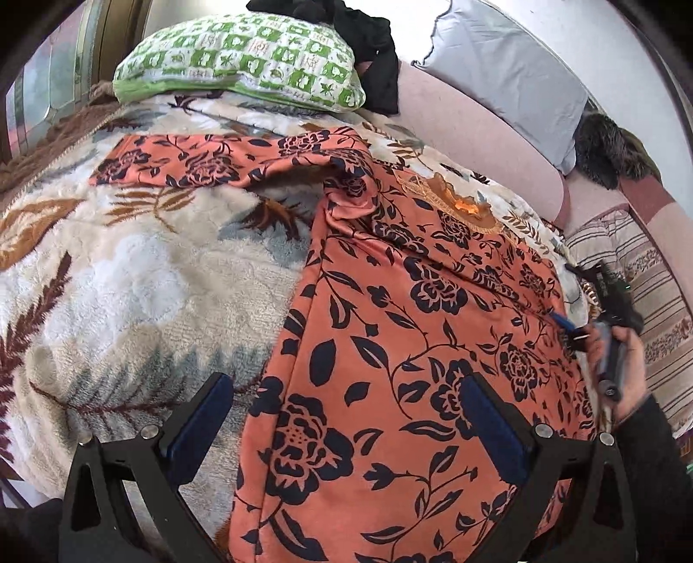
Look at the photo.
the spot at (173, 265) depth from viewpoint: 16.5cm
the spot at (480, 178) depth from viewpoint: 56.9cm
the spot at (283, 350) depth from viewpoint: 16.6cm
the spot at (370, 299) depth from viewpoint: 21.6cm
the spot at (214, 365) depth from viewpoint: 14.8cm
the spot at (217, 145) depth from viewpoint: 26.6cm
